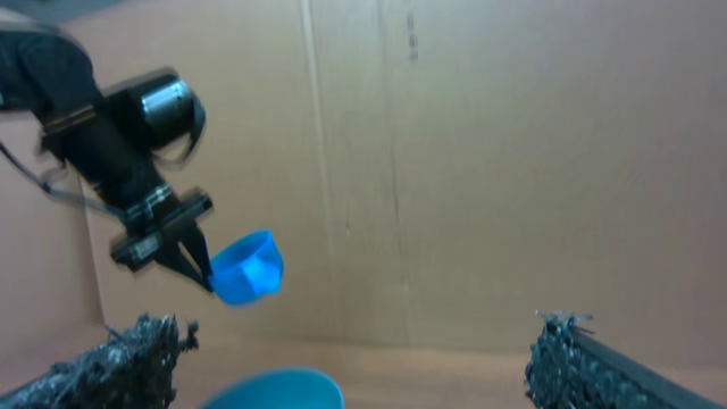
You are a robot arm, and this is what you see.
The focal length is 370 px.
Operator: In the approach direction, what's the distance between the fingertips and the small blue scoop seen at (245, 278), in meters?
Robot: 0.241 meters
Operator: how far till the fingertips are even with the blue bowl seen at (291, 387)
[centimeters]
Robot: 24.7 centimeters
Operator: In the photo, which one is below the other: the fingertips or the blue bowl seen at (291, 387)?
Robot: the blue bowl seen at (291, 387)
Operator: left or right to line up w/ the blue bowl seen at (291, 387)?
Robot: left
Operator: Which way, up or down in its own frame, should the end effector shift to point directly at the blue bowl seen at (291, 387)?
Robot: down
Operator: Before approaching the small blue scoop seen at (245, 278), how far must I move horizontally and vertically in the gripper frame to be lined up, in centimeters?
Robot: left: 12.0 centimeters, down: 15.9 centimeters
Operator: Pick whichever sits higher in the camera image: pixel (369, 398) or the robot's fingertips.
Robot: the robot's fingertips
